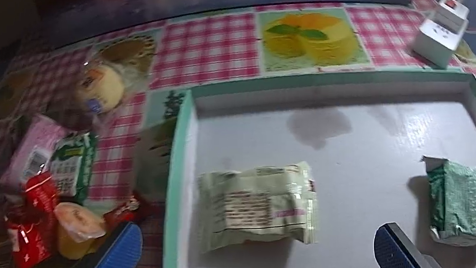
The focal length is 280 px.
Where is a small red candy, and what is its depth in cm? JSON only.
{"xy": [128, 211], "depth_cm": 20.2}
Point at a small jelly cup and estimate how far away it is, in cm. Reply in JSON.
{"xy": [79, 221], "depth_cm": 18.8}
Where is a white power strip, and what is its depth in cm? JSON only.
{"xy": [441, 34], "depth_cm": 25.7}
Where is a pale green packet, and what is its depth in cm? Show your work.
Location: (260, 208)
Opposite edges: (202, 211), (316, 201)
Size in the image = √((316 − 202)² + (211 − 201)²) = 114 px
True size ≈ 8.4 cm
Depth = focal length × true size / size in the image = 280 × 8.4 / 114 = 20.6 cm
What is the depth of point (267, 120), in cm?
24.9
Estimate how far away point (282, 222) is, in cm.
18.0
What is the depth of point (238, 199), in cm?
19.3
